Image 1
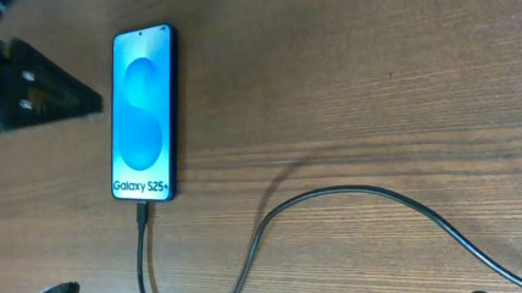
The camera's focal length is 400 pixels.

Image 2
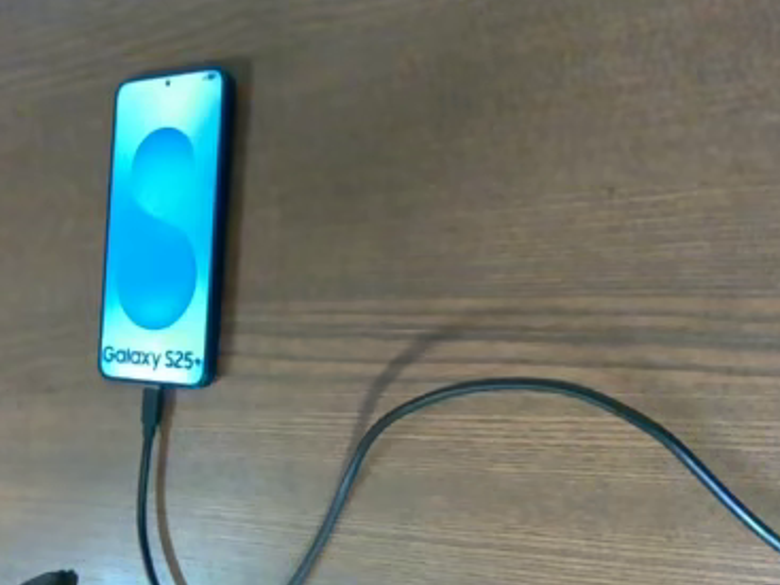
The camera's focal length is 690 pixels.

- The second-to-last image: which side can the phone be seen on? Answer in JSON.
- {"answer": "left"}
